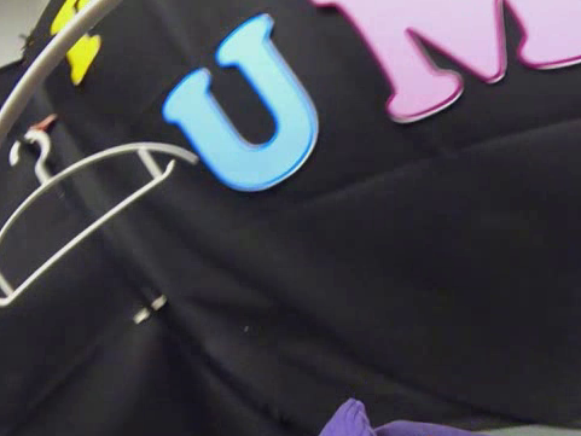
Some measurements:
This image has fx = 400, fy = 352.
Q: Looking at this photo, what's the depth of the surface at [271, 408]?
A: 106.0 centimeters
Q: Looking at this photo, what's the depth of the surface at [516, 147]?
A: 41.9 centimeters
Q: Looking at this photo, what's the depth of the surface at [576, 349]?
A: 50.3 centimeters
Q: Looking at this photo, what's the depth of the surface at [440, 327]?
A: 64.2 centimeters
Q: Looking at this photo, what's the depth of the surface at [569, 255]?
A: 44.2 centimeters
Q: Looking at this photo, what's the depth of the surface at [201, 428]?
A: 101.0 centimeters
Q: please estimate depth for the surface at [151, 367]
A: 98.3 centimeters
